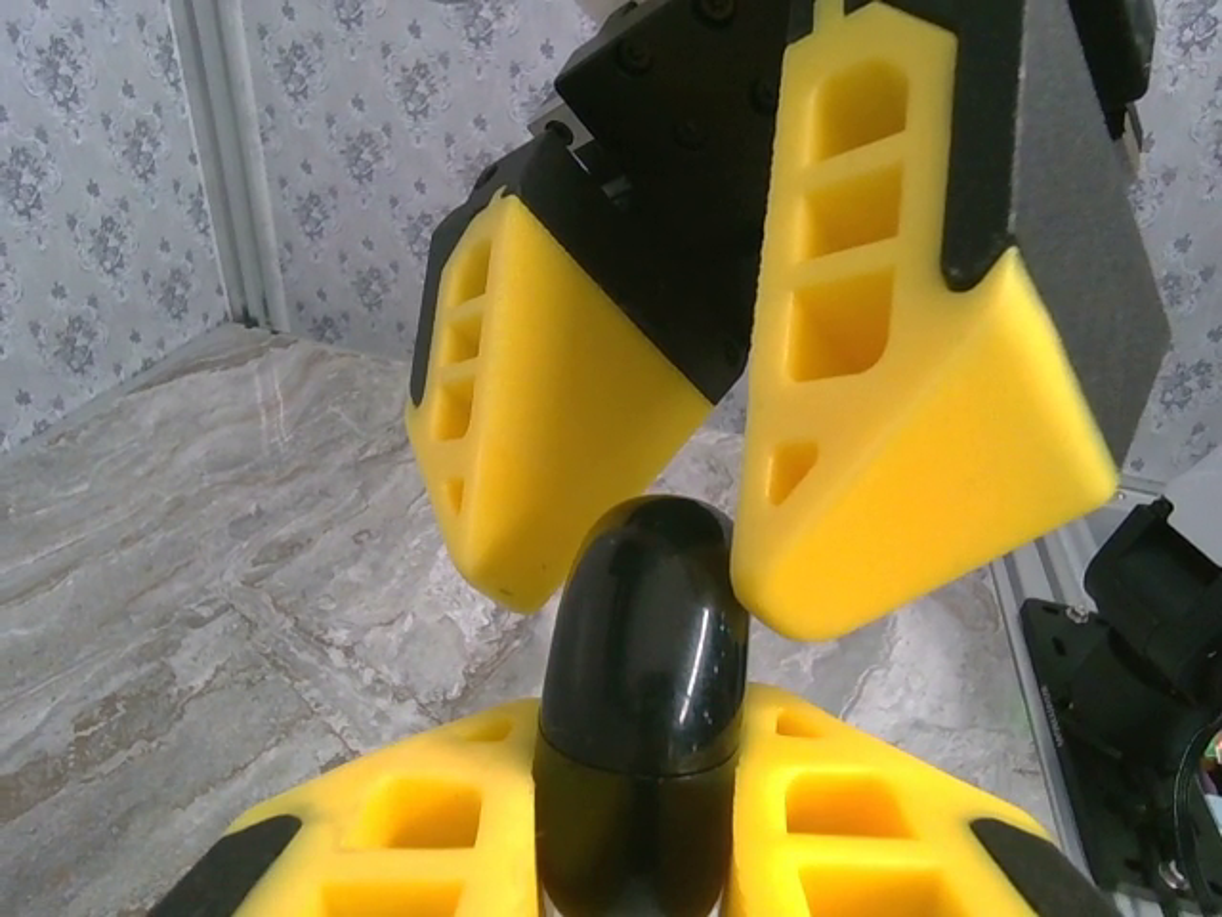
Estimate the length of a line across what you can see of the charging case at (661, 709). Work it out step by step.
Physical size ~ 1.9 cm
Opposite edges: (542, 698), (741, 717)
Size in pixels = sqrt((741 - 542)**2 + (717 - 698)**2) = 200 px
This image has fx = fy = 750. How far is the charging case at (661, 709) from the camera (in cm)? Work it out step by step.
Distance from the camera = focal length * physical size / size in pixels = 750 * 1.9 / 200 = 7.1 cm
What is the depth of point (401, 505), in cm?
54.1
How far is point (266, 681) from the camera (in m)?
0.41
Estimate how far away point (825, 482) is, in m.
0.07
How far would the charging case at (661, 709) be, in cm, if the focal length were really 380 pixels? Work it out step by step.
Distance from the camera = focal length * physical size / size in pixels = 380 * 1.9 / 200 = 3.6 cm
